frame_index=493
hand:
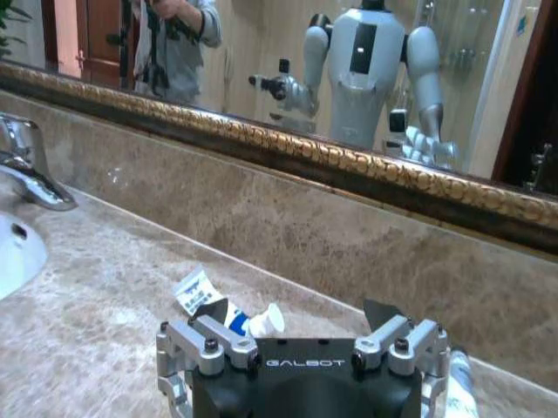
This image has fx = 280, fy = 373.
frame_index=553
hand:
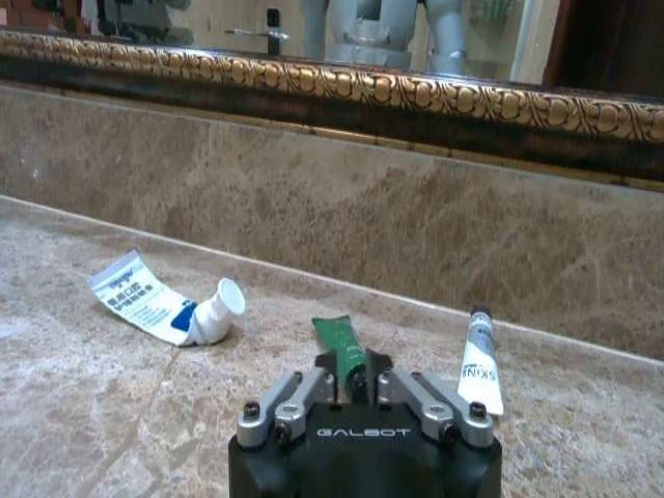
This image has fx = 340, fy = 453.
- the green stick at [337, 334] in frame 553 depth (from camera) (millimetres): 301
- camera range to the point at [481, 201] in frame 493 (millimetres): 339
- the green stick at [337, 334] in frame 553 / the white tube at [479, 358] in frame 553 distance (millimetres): 121
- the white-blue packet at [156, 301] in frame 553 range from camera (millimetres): 322
